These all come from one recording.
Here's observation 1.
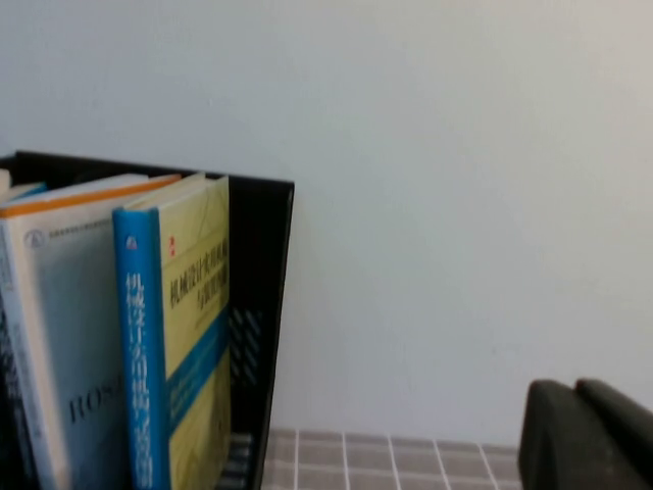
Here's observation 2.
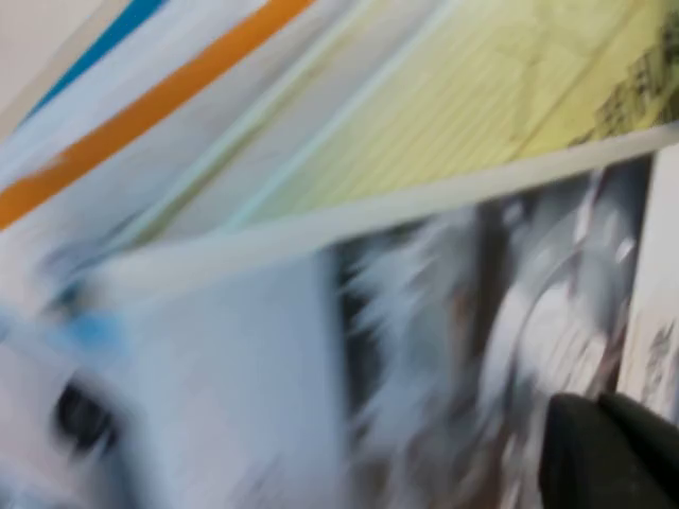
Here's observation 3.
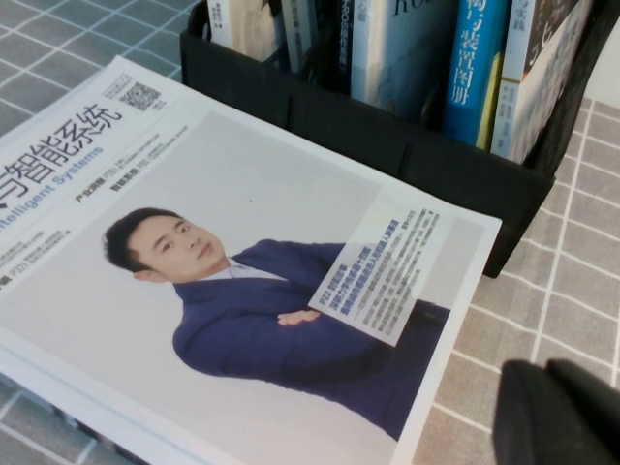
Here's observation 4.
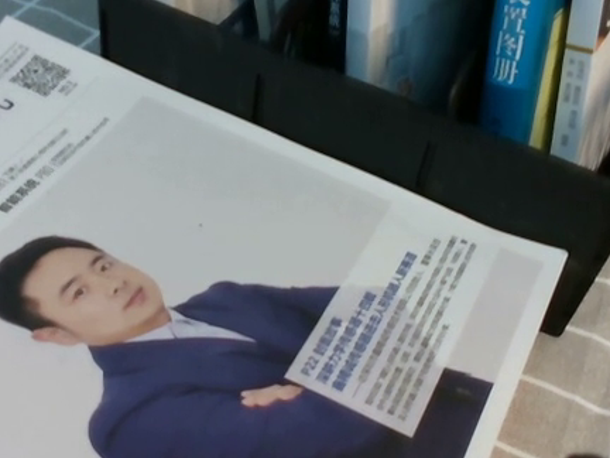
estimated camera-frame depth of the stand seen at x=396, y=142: 14.5 in.
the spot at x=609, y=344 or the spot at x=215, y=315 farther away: The spot at x=609, y=344.
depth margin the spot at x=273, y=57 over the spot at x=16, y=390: 3.3 in.
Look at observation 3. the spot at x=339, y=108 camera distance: 14.3 in.
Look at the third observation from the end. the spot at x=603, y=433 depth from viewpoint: 3.9 in.
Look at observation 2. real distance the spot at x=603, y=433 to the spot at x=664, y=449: 0.3 in.
